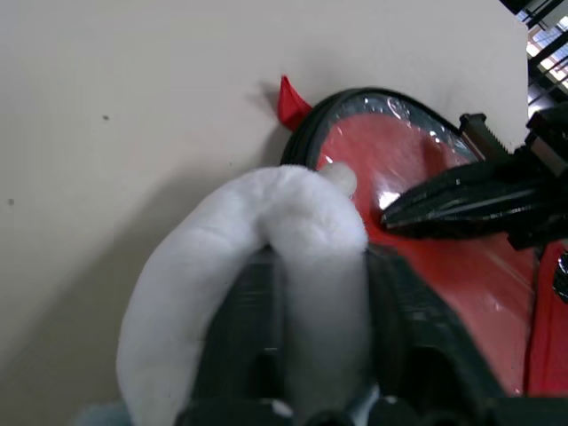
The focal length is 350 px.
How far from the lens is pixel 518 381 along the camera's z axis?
0.171m

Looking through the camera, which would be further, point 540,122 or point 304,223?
point 540,122

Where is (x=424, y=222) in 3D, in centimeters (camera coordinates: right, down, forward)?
(6.2, 0.1, 15.4)

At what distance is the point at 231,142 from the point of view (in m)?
0.160

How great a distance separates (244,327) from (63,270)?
77 mm

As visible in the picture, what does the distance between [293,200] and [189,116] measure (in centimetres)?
8.6

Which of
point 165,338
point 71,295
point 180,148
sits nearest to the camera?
point 165,338

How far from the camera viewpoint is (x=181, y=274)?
3.33 inches

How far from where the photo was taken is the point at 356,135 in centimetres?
18.5

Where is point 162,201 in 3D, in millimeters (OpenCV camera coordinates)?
(-47, -7, 132)

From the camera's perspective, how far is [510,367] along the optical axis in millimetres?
172

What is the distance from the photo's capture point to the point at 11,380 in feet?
0.301

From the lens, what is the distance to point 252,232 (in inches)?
3.76

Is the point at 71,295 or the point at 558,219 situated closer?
the point at 71,295

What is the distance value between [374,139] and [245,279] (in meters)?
0.140

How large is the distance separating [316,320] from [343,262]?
0.016m

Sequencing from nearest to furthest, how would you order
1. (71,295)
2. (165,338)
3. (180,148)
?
1. (165,338)
2. (71,295)
3. (180,148)

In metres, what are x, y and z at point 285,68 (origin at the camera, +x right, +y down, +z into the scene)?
(0.000, -0.088, 0.199)

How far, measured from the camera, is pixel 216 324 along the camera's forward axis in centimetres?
6.6

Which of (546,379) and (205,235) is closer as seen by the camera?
(205,235)

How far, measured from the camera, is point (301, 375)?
3.05 inches

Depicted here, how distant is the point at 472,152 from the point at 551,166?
0.078 metres

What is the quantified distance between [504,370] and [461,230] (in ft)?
0.246
